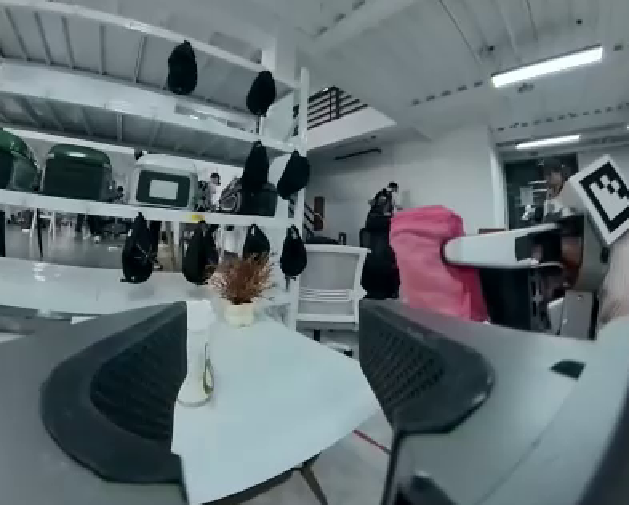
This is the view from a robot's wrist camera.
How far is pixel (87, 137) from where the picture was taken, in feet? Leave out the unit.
3.0
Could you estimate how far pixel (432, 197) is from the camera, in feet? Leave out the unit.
13.7
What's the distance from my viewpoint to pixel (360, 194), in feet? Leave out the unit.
16.3
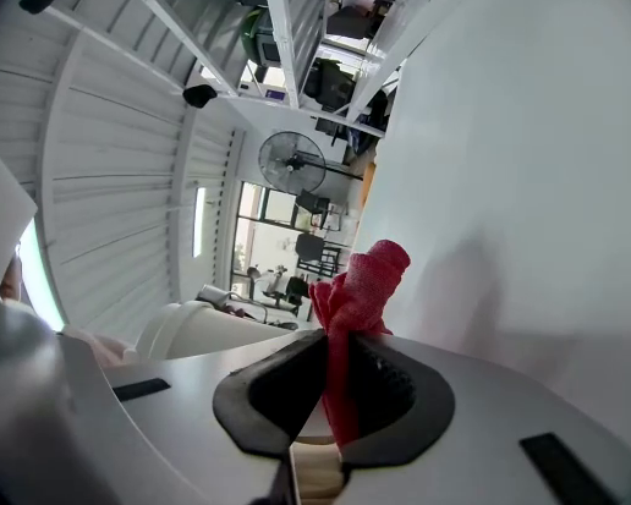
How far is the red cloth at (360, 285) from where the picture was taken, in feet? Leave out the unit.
0.3
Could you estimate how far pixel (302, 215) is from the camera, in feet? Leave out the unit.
15.2
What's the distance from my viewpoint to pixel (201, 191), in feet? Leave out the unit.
8.9
